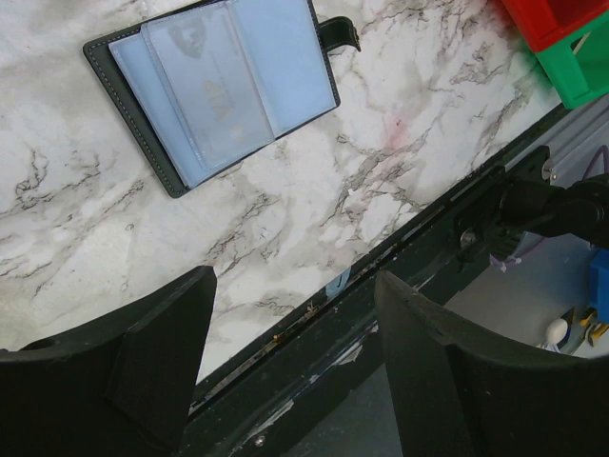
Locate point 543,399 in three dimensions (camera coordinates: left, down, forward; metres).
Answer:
(-0.030, 0.021, 0.046)

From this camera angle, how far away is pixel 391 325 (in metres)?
0.118

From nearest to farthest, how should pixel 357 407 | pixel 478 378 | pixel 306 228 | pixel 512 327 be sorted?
1. pixel 478 378
2. pixel 306 228
3. pixel 357 407
4. pixel 512 327

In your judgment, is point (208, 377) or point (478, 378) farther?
point (208, 377)

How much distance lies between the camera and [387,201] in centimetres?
38.4

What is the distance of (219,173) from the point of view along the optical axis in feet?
0.897

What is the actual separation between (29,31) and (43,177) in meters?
0.079

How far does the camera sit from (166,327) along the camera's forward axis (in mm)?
100

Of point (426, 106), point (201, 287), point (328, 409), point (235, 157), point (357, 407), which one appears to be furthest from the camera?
point (357, 407)

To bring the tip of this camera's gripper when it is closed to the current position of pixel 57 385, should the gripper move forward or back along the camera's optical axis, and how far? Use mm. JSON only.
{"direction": "back", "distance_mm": 92}

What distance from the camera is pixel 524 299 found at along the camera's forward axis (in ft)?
2.037

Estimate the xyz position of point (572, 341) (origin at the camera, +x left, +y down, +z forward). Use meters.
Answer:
(-0.574, 0.234, 0.797)

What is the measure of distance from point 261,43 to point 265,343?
0.256 meters

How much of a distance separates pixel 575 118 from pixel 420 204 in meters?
0.333

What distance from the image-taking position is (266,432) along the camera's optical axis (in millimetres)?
381

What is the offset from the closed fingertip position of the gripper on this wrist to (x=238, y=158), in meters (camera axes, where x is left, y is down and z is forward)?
(0.044, -0.074, 0.125)

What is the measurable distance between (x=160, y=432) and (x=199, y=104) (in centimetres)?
20.6

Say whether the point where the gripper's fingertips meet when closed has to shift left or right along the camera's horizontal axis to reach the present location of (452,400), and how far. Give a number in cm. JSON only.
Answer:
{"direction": "right", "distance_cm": 3.3}

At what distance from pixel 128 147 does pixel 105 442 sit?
20.8 cm

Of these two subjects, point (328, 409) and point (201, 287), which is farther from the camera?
point (328, 409)

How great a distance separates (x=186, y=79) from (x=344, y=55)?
0.138 metres

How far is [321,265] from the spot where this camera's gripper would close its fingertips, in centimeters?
21.2

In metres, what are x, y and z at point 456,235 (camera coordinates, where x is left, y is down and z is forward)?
(-0.185, 0.003, 0.460)

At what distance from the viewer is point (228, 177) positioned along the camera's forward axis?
11.18 inches

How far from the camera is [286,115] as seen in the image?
284 millimetres

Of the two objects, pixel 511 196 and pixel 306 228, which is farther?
pixel 511 196

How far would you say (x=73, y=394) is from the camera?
0.201 feet
